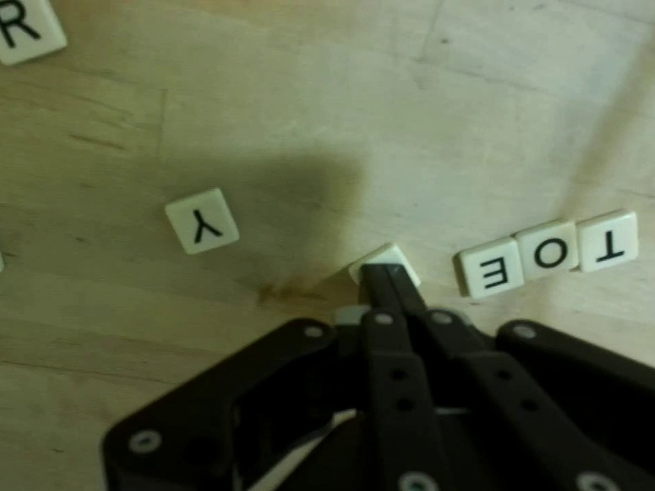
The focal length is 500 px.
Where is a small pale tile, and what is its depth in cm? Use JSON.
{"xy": [199, 215], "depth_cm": 15.9}
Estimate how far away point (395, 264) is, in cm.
16.4
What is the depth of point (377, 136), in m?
0.152
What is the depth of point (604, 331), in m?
0.189
